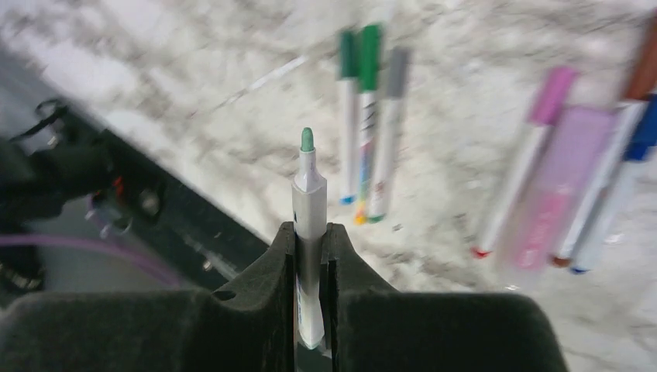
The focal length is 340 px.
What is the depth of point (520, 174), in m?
0.20
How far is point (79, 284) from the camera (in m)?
0.58
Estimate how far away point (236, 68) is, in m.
0.28
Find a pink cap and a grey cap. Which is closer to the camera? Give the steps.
Pink cap: pixel (562, 77), depth ≈ 17.4 cm
Grey cap: pixel (400, 56), depth ≈ 21.4 cm
Compare the depths: 17.4 < 21.4
Closer to the camera: pink cap
